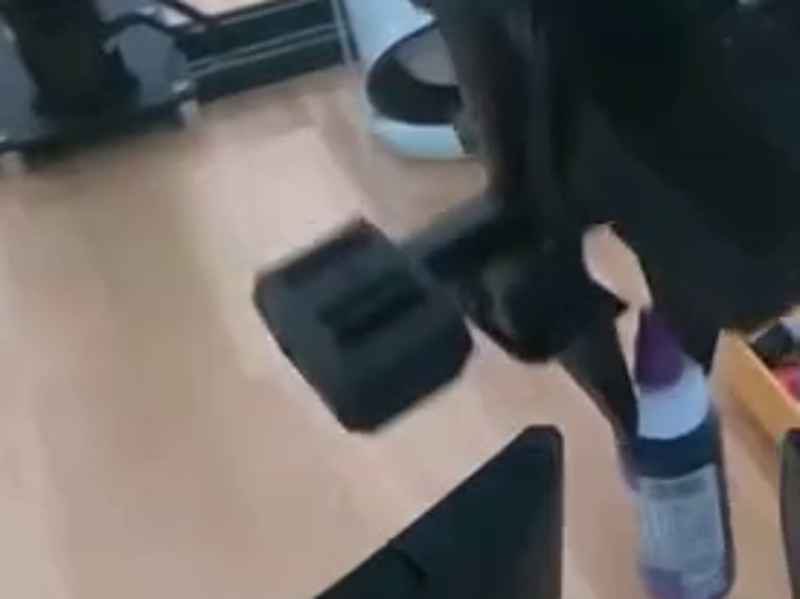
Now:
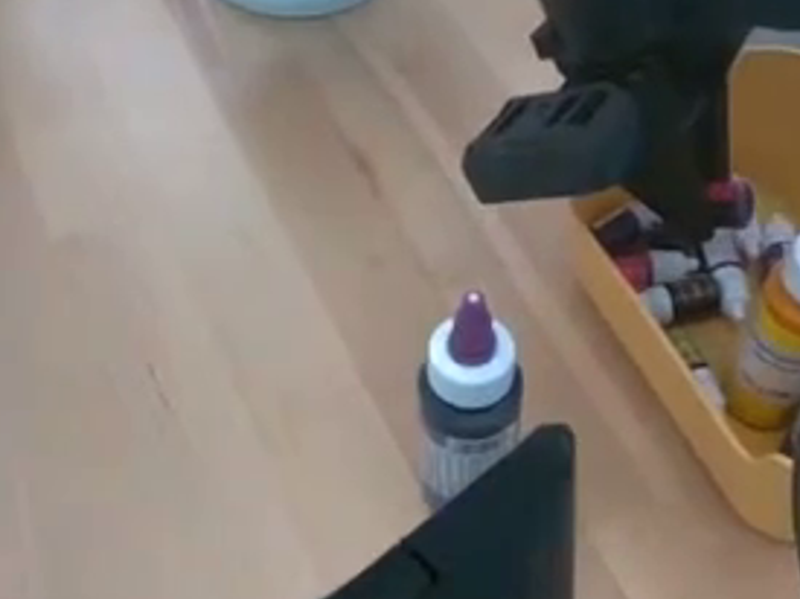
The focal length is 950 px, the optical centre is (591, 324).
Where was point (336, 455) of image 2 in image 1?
hidden
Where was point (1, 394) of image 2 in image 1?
[211, 525]
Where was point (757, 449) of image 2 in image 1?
out of view
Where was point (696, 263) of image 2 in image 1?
out of view
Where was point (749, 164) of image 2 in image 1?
out of view
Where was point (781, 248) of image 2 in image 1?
out of view
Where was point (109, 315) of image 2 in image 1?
[301, 447]
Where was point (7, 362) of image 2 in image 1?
[215, 494]
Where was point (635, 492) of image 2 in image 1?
out of view
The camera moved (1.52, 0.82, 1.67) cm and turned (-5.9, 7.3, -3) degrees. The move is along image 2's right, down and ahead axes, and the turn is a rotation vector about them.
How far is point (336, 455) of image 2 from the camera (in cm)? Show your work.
In image 1: hidden, so can't triangulate
Depth ≈ 37.4 cm
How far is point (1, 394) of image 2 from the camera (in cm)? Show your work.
In image 1: (211, 525)
Lens distortion: small
Without the rotation = (211, 525) rotated by (5.9, -7.3, 3) degrees = (62, 410)
Parallax in x = 62 - 1 = 61 px
Pixels from centre = 62 - 591 = -529 px
Depth = (focal length × move right - pixels from centre × move ahead) / parallax = (950 × 1.52 - (-529) × 1.67) / 61 = (1444 - (-883.43)) / 61 = 2327.43 / 61 = 38.2 cm
